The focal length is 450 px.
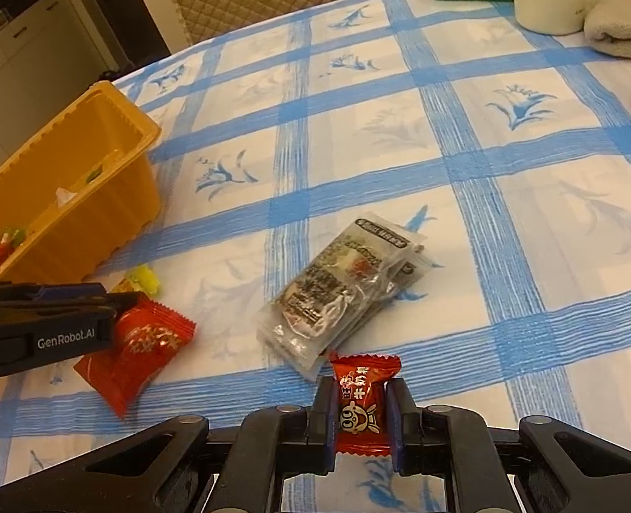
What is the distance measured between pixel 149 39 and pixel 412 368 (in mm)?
3310

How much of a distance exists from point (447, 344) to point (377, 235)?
63 millimetres

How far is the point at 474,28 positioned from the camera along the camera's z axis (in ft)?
1.209

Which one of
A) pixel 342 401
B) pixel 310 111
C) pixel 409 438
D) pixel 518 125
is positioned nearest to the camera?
pixel 409 438

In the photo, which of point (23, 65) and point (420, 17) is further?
point (23, 65)

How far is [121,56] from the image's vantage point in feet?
9.345

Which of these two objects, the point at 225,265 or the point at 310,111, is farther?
the point at 310,111

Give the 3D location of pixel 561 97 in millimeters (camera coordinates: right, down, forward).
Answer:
(170, -115, 273)

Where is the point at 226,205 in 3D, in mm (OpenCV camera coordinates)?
(-61, -35, 306)

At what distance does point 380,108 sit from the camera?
0.323 m

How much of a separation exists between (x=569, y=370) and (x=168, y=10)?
1.465 m

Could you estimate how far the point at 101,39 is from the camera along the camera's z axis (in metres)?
2.648

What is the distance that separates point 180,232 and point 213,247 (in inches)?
1.47

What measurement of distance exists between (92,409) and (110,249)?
0.121 m

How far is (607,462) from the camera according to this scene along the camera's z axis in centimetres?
6.3

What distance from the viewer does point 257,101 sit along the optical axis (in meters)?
0.388

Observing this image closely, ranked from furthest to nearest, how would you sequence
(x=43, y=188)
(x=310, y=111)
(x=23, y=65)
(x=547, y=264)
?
(x=23, y=65) → (x=43, y=188) → (x=310, y=111) → (x=547, y=264)

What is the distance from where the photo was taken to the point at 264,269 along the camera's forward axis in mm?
257

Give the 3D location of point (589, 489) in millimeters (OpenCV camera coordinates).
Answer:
(42, 36, 54)

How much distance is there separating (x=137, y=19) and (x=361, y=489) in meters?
3.331

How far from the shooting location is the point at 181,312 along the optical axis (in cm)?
25.8

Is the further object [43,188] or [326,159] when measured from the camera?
[43,188]

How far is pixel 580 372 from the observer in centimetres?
16.3
